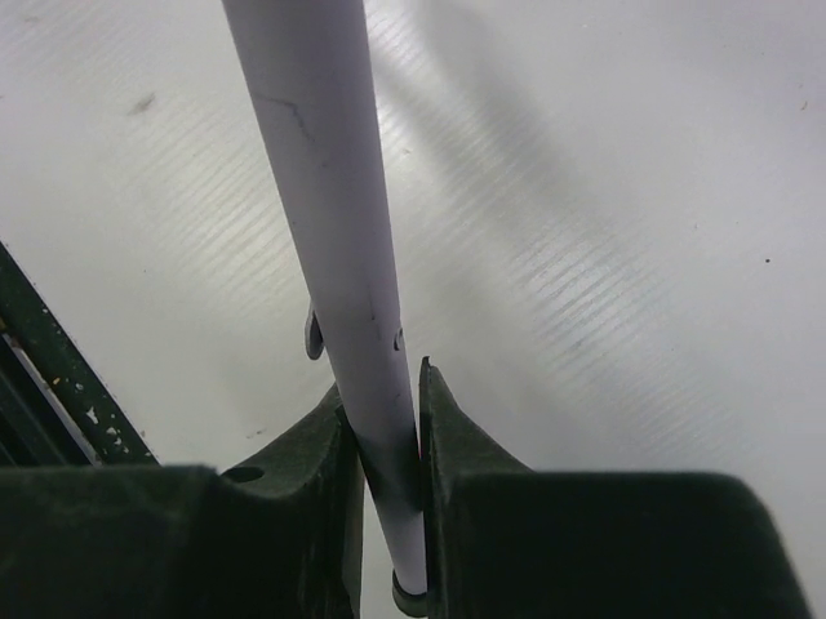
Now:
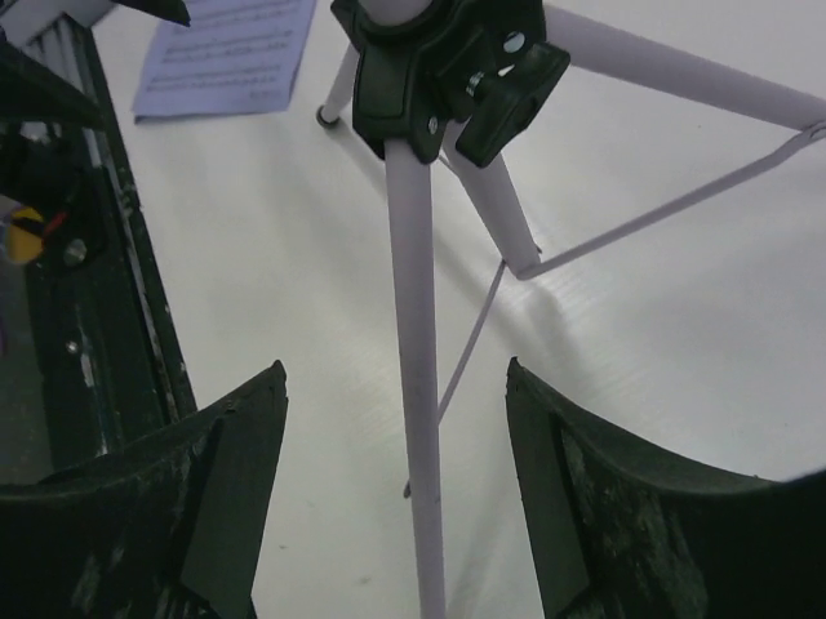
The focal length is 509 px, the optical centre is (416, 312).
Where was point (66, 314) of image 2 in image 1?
out of view
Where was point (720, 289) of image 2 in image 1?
out of view
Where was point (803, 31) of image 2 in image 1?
out of view
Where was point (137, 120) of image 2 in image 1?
out of view
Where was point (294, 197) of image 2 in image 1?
out of view
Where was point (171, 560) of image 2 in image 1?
on the gripper
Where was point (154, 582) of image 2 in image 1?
on the gripper
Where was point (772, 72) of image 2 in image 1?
out of view
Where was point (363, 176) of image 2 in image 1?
out of view
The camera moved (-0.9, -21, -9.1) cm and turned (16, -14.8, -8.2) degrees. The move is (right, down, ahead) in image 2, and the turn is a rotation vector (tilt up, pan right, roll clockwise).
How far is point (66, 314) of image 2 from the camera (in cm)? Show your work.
In image 1: out of view, so can't triangulate
Depth by eye ≈ 50.0 cm
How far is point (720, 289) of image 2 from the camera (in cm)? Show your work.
In image 1: out of view, so can't triangulate
Depth by eye ≈ 30.4 cm
